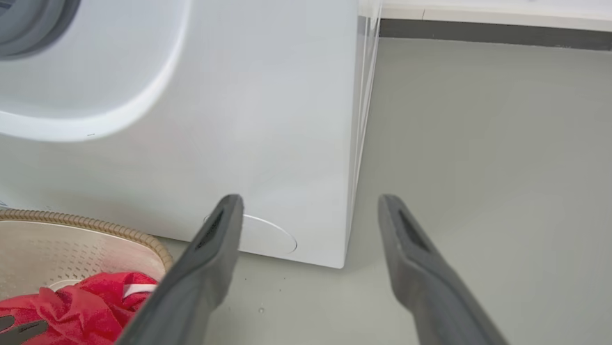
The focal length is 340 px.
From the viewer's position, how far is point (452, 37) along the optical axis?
2.543 ft

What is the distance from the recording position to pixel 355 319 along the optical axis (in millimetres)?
426

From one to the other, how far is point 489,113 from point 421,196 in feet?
0.778

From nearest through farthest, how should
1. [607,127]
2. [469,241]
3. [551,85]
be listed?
1. [469,241]
2. [607,127]
3. [551,85]

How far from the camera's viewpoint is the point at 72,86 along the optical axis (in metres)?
0.290

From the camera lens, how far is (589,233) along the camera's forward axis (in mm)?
470

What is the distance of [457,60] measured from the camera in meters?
0.735

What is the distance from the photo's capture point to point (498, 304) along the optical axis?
423 mm

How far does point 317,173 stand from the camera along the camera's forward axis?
0.926 ft

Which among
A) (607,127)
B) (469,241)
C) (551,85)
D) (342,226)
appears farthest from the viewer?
(551,85)

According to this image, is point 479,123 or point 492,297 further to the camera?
point 479,123

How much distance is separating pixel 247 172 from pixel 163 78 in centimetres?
10.3

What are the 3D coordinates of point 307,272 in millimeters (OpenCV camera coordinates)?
(1, 139, 470)

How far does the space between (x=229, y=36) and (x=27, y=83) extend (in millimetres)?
231

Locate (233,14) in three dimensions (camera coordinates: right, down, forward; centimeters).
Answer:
(-3.9, -8.4, 18.4)

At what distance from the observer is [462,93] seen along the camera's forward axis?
67.0 cm

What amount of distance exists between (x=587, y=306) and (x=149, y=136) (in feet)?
1.772

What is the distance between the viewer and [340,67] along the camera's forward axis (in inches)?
7.77

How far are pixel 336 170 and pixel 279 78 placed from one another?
9.3cm

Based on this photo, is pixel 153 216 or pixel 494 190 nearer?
pixel 153 216

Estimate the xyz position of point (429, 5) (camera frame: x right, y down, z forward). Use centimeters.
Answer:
(26.6, -35.9, 74.2)

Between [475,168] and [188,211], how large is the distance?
1.468 feet

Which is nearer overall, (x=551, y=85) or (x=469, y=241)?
(x=469, y=241)
